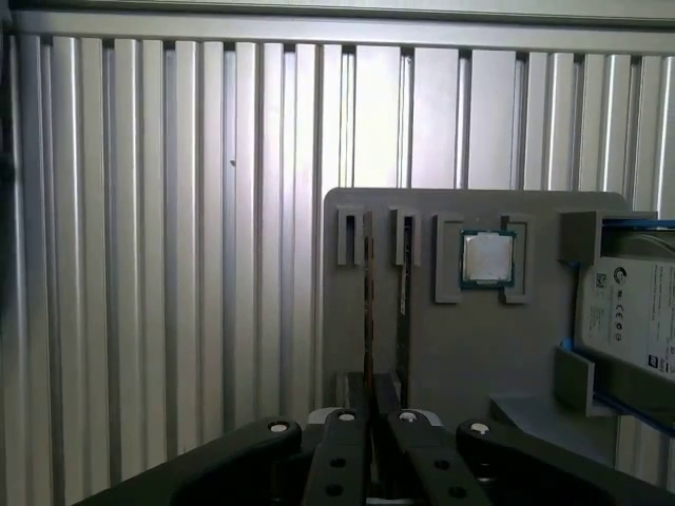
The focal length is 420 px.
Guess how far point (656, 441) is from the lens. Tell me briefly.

Close to 30.1 centimetres.

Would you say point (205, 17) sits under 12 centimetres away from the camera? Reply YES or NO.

NO

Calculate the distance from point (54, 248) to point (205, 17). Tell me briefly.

Approximately 18.5 centimetres.

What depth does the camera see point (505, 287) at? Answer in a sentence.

The depth is 27.4 centimetres.

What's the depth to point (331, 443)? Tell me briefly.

10.0 centimetres, roughly.

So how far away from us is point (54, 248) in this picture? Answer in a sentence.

It's about 28.0 centimetres away.

